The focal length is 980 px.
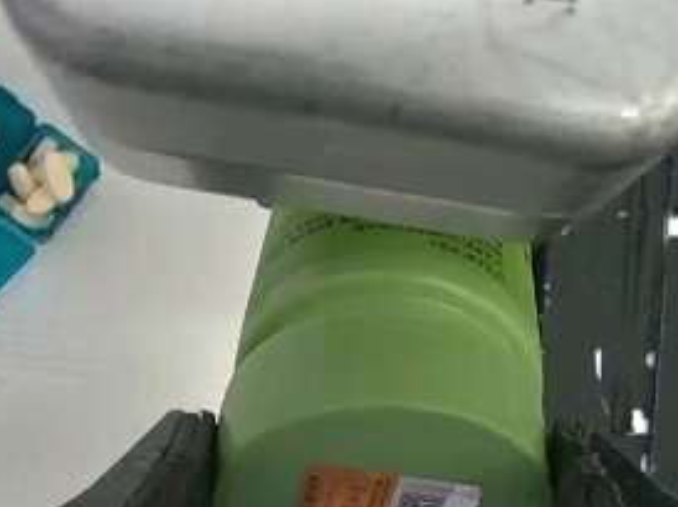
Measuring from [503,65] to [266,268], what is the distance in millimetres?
113

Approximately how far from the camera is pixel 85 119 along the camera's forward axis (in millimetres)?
64

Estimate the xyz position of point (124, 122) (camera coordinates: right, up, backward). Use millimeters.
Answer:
(-13, 8, -62)

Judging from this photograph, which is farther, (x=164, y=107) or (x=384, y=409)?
(x=384, y=409)

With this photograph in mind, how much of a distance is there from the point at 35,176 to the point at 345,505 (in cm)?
27.2

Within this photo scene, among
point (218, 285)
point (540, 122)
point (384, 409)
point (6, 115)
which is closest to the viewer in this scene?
point (540, 122)

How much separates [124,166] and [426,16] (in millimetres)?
29

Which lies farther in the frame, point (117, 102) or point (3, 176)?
point (3, 176)

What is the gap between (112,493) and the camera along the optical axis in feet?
0.357

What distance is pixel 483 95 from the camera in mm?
52

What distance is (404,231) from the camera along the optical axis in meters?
0.152

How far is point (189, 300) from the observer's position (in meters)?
0.398

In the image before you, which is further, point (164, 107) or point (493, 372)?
point (493, 372)

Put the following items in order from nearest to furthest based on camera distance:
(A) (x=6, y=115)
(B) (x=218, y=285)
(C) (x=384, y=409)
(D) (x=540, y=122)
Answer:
(D) (x=540, y=122) → (C) (x=384, y=409) → (A) (x=6, y=115) → (B) (x=218, y=285)

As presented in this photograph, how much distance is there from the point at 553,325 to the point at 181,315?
0.165 meters

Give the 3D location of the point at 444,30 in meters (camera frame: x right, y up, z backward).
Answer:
(0.006, 0.012, -0.052)

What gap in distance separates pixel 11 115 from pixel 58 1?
33.8 centimetres

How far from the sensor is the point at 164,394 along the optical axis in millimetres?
389

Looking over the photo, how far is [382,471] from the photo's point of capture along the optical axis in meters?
0.130

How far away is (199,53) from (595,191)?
0.085ft

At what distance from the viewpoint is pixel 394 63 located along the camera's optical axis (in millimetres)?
52

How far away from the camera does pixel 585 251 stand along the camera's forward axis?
444 millimetres

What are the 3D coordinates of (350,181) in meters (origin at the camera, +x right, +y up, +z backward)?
(0.001, 0.005, -0.067)
